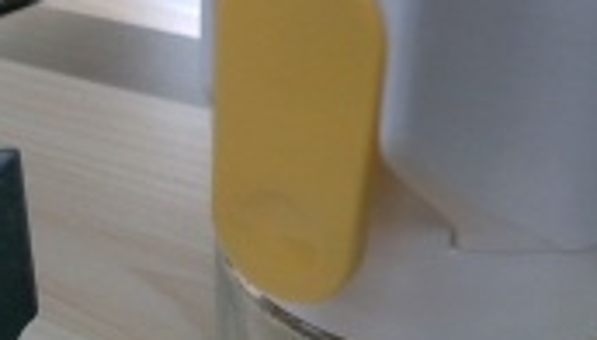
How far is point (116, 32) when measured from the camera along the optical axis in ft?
1.537

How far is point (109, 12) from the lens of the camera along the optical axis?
1.659ft

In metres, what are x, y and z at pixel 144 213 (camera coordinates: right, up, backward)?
(-0.059, -0.016, -0.288)

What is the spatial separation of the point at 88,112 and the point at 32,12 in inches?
6.72

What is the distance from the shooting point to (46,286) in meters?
0.249

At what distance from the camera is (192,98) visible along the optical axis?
0.385 metres

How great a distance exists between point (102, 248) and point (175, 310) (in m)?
0.043

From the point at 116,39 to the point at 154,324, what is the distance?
0.263 m

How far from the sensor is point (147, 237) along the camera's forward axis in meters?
0.275

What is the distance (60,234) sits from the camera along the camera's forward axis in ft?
0.903

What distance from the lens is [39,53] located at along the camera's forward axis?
430mm

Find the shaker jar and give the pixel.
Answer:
(532, 60)

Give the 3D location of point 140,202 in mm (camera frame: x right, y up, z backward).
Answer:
(-61, -13, -295)

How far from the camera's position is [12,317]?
0.090 m
